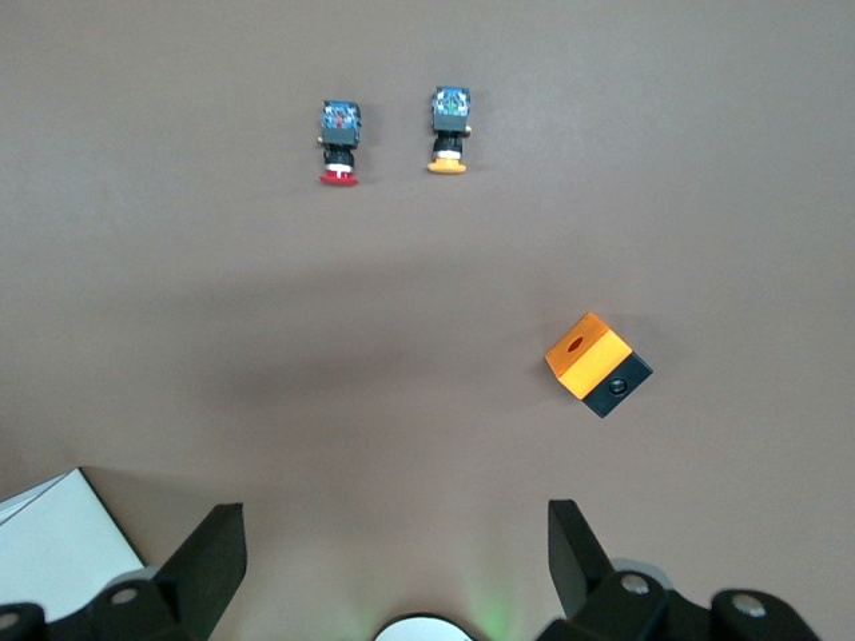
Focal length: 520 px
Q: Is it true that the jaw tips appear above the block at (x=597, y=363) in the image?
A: No.
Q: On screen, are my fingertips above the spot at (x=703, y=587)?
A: Yes.
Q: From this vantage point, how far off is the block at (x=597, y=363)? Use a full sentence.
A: The block at (x=597, y=363) sits 51.2 centimeters from the camera.
